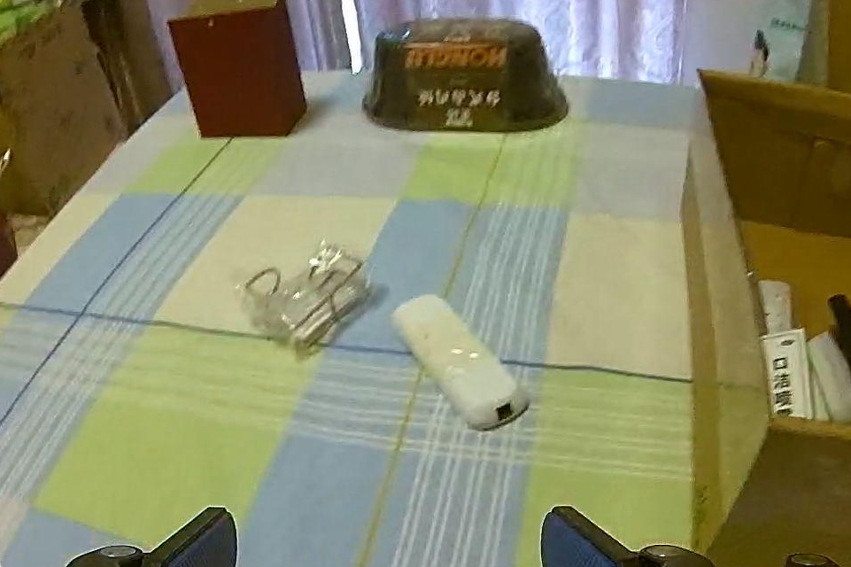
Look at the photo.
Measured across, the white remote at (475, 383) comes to 4 centimeters.
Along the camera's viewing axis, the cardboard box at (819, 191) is 43 centimeters out.
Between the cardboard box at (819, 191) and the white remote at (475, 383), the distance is 33 centimeters.
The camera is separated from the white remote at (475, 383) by 38 centimeters.
